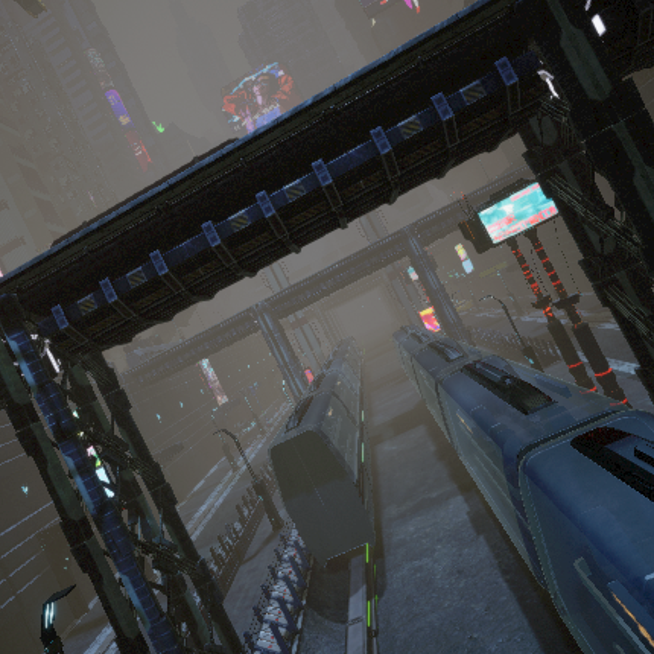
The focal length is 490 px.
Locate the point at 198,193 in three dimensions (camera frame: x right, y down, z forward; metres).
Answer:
(-3.02, -3.09, 11.07)

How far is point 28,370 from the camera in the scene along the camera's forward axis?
1079 cm

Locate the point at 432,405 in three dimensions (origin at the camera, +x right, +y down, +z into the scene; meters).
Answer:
(5.10, 3.87, 24.63)

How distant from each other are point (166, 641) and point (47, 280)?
8596mm

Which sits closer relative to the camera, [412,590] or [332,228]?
[332,228]

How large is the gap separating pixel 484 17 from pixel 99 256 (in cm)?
929

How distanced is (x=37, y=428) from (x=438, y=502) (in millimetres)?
16718

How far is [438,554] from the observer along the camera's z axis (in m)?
17.9

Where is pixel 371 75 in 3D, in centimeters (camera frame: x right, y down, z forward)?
(84, -496, 967)

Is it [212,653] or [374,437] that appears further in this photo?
[374,437]

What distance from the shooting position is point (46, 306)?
35.3 ft

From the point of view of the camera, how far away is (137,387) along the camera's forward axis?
41.7m

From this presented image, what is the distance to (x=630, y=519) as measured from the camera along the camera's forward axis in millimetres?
8154

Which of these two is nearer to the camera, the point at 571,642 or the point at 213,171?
the point at 213,171

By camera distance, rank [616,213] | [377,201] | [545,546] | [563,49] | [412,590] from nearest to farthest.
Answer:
[545,546] → [563,49] → [377,201] → [412,590] → [616,213]

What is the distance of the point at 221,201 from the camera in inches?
402

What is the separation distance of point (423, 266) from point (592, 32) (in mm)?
29967

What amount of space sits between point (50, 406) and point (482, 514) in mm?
15769

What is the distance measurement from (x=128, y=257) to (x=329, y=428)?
47.5 feet

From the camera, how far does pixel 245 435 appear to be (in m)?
59.7

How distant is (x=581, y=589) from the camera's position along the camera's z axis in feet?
27.1

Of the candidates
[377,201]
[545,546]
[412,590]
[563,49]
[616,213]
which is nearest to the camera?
[545,546]

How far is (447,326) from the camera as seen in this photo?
39700 millimetres
